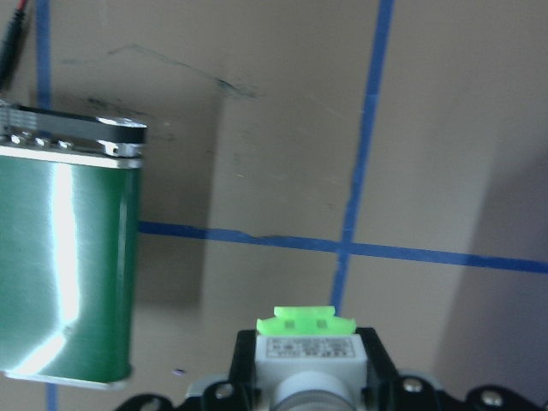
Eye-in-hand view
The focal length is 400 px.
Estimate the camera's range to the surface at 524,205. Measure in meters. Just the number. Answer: 0.309
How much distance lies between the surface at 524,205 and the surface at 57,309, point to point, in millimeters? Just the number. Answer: 347
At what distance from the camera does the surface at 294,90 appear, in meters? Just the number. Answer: 0.289
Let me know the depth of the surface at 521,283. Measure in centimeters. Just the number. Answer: 32.6
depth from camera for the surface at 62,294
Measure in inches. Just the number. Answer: 10.0
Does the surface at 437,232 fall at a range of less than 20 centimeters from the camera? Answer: No
